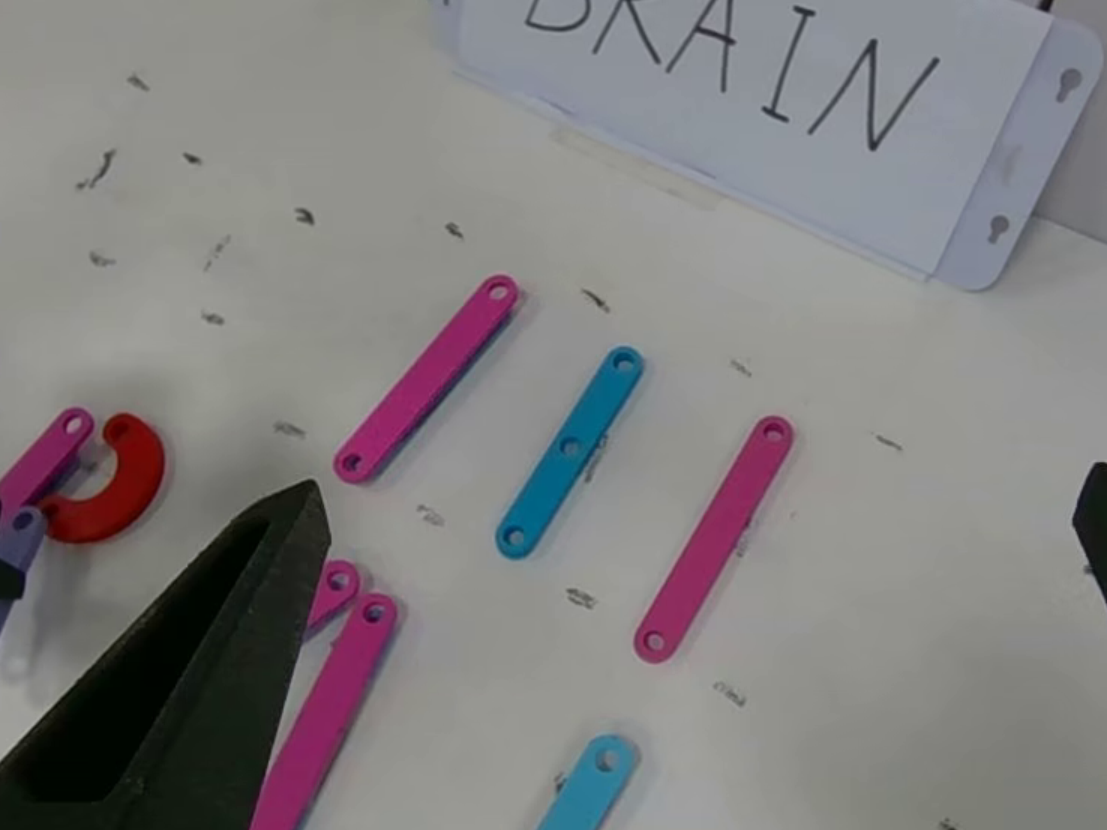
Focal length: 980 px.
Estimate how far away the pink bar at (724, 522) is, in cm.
45.1
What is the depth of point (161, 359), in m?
0.499
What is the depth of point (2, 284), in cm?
52.6
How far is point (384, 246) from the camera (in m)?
0.515
